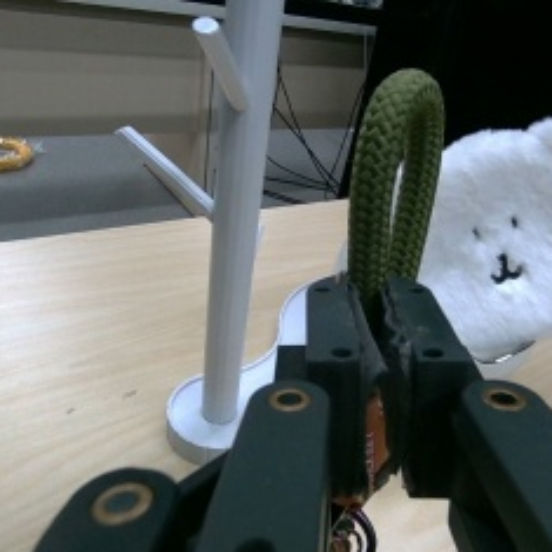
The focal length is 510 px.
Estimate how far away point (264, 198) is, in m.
2.055
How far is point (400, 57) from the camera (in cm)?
146.6
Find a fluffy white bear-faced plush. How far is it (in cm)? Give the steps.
Location: (508, 264)
Endpoints: (470, 134), (538, 339)
Size in pixels = √((538 − 470)² + (339 − 134)²) = 216 px
Actual size ≈ 12.4 cm
Depth = focal length × actual size / size in pixels = 510 × 12.4 / 216 = 29.3 cm
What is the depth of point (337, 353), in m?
0.083
